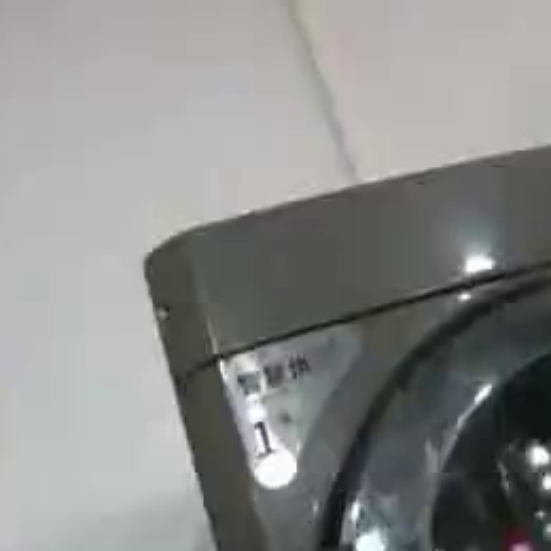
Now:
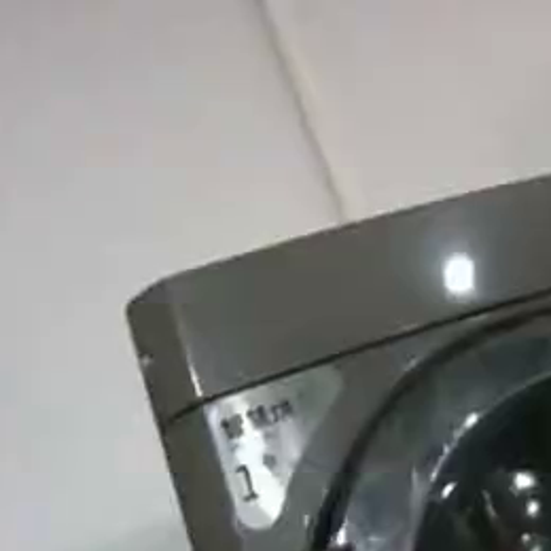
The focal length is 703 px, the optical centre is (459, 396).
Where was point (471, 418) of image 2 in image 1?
[490, 385]
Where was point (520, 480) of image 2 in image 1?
[536, 453]
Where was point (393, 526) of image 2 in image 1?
[407, 499]
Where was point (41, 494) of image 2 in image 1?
[49, 462]
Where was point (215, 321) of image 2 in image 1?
[231, 277]
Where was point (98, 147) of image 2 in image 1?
[114, 115]
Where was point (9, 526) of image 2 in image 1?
[17, 492]
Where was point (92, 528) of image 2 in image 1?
[99, 497]
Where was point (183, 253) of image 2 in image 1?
[197, 224]
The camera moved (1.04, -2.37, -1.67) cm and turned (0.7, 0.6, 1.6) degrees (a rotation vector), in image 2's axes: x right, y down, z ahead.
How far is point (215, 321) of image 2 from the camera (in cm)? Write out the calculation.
Same point in image 1: (231, 277)
Lens distortion: small
With the camera's turn undone = (231, 277) rotated by (-0.7, -0.6, -1.6) degrees = (220, 292)
Parallax in y = 292 - 321 = -29 px
Pixels from centre = 292 - 396 = -104 px
Depth = (focal length * move down - pixels from centre * move ahead) / parallax = (703 * (-2.37) - (-104) * (-1.67)) / (-29) = (-1666.11 - 173.68) / (-29) = -1839.79 / (-29) = 63.4 cm
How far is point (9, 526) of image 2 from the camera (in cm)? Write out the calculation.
Same point in image 1: (17, 492)
Lens distortion: small
With the camera's turn undone = (17, 492) rotated by (-0.7, -0.6, -1.6) degrees = (9, 514)
Parallax in y = 514 - 526 = -12 px
Pixels from centre = 514 - 396 = 118 px
Depth = (focal length * move down - pixels from centre * move ahead) / parallax = (703 * (-2.37) - 118 * (-1.67)) / (-12) = (-1666.11 - (-197.06)) / (-12) = -1469.05 / (-12) = 122.4 cm
